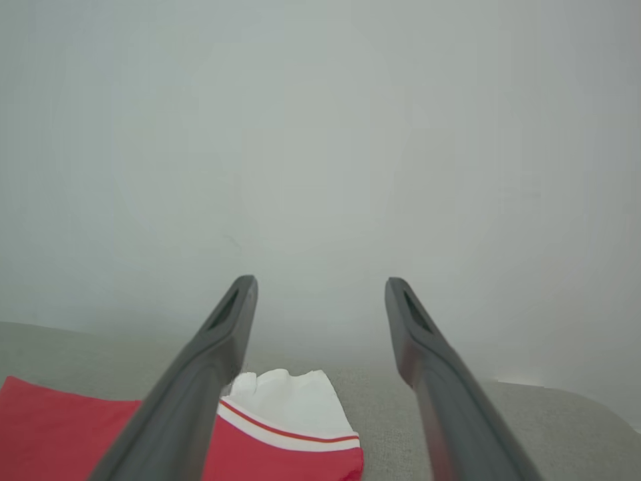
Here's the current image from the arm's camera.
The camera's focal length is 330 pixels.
Input: How much distance separates the camera from the surface at x=20, y=160? (Unit: m)
Output: 0.694 m.
Input: The surface at x=547, y=75 and the surface at x=573, y=347: which is further from the camera?
Output: The surface at x=573, y=347.
Input: Now find how far the surface at x=573, y=347 is from the surface at x=20, y=160. (Unit: m)
Output: 1.195 m.
Input: Camera-to-surface at x=125, y=387 range? (Unit: m)
Output: 0.382 m.
Input: Guess how far the surface at x=360, y=110 is from the lens. (Unit: m)
Output: 0.531 m.
Input: What's the z-distance of the surface at x=296, y=143 from the camera? (Unit: m)
Output: 0.571 m.
Input: What's the depth of the surface at x=165, y=89 in this frame? (Unit: m)
Output: 0.584 m.
